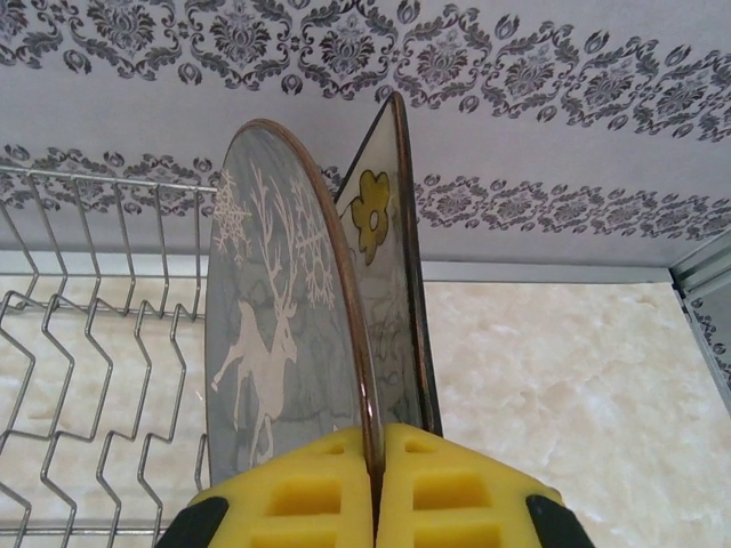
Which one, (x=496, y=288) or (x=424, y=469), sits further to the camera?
(x=496, y=288)

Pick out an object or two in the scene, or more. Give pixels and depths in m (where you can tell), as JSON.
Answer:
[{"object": "dish rack", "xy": [93, 344], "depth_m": 0.348}, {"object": "square floral plate", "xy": [388, 218]}]

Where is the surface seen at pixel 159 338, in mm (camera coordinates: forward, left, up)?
(363, 167, -48)

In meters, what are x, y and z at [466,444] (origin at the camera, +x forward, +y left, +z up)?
(0.371, -0.083, -0.137)

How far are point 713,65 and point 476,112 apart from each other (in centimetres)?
15.3

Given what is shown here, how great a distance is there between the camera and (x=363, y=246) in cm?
24.7

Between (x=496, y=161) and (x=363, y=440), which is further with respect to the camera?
(x=496, y=161)

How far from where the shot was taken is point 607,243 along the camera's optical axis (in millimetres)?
484

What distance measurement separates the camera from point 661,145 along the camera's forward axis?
0.354 m

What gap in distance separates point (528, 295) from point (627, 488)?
0.619 ft

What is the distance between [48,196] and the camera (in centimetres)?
34.1

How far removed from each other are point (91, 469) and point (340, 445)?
313mm

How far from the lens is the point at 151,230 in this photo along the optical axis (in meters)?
0.385

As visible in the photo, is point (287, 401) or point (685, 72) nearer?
point (287, 401)

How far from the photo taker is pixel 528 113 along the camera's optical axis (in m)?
0.313

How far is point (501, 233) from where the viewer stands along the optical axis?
1.467 feet

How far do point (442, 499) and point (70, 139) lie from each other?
1.091 ft

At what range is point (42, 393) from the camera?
326mm
